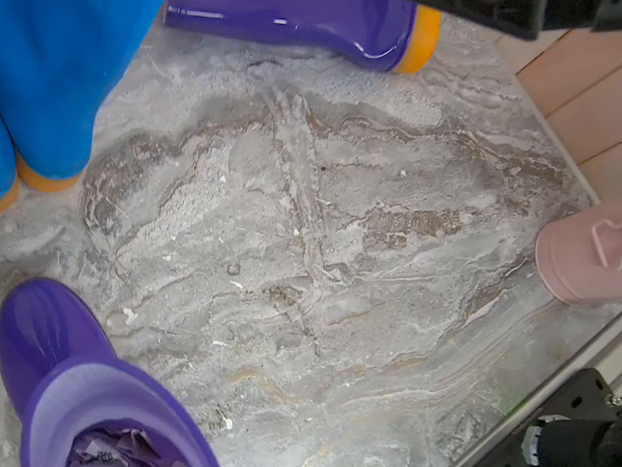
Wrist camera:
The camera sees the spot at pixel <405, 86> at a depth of 580 millimeters.
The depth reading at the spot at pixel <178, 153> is 430 millimeters.
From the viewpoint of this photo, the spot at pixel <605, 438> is 413 millimeters away.
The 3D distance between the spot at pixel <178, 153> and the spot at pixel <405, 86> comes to 280 millimeters.
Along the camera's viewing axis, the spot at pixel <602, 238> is 514 millimeters out.
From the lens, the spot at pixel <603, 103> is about 674 millimeters away.
